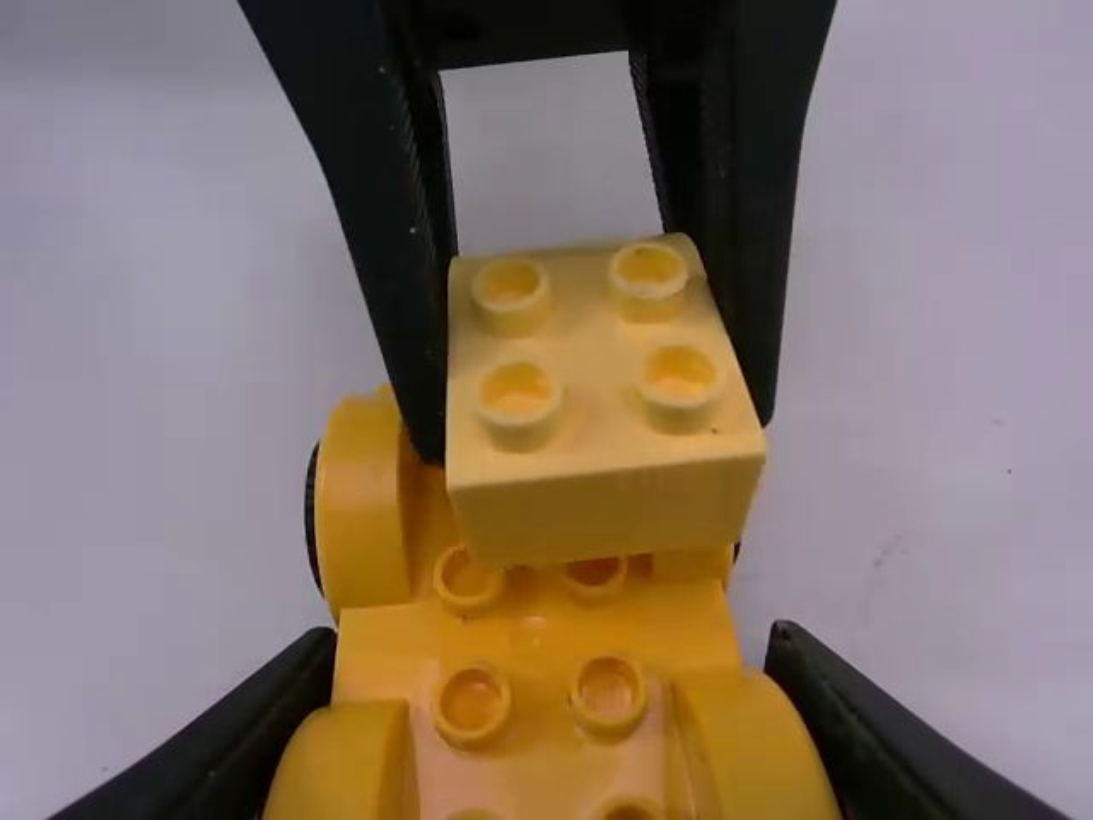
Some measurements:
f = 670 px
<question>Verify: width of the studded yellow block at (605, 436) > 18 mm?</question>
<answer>yes</answer>
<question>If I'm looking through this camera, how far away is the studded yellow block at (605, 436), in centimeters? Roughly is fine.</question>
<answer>7 cm</answer>
